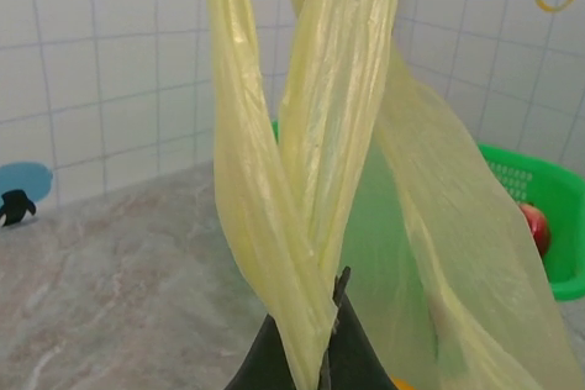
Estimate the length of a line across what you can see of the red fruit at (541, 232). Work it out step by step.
True size ~ 4.9 cm
Opposite edges: (529, 205), (548, 248)
Size in the image = sqrt((548 - 529)**2 + (248 - 205)**2) = 47 px
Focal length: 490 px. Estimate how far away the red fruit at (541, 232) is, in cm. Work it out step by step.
Depth = focal length * true size / size in the image = 490 * 4.9 / 47 = 51.1 cm
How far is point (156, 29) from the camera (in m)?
0.626
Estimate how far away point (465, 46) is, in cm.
81.6
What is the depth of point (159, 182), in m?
0.671
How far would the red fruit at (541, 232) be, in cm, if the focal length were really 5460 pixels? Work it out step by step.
Depth = focal length * true size / size in the image = 5460 * 4.9 / 47 = 569.2 cm
